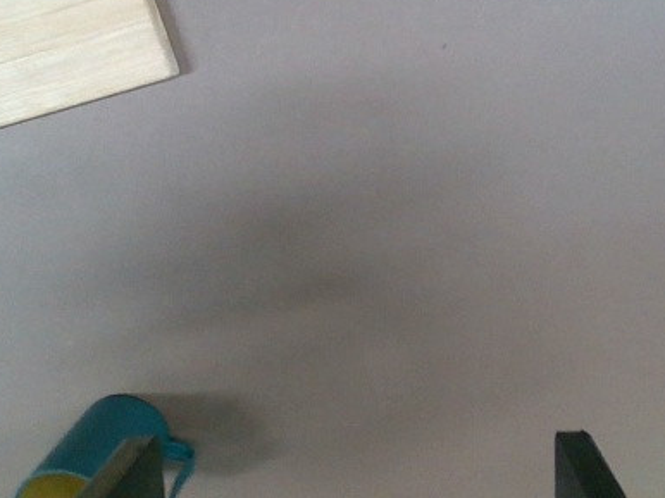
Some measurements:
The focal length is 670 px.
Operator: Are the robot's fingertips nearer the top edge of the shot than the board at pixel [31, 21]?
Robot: no
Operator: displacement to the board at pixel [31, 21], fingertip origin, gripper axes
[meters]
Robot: 0.250 to the left, then 0.148 up, then 0.325 forward
